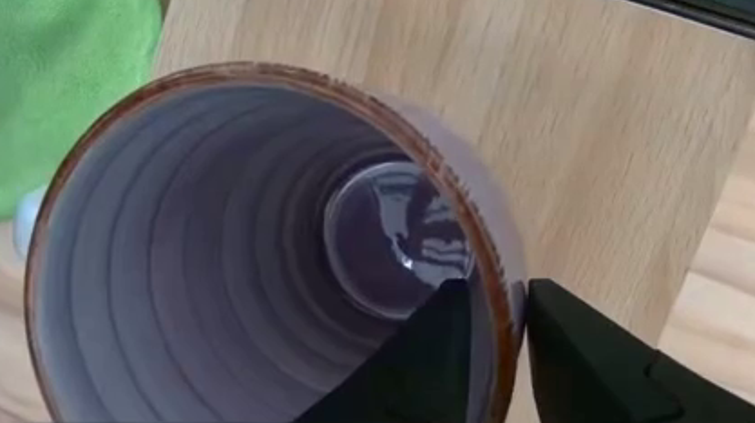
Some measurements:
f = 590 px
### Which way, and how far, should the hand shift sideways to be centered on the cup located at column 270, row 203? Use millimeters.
Probably 55 millimeters left.

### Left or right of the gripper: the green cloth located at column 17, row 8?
That's left.

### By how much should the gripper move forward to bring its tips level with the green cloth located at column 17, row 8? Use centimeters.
Estimated 29.7 centimeters.

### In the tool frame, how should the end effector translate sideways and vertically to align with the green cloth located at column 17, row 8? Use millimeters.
Shift 289 millimeters left and 41 millimeters up.

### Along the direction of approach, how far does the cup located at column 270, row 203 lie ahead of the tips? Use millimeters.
Still 41 millimeters.

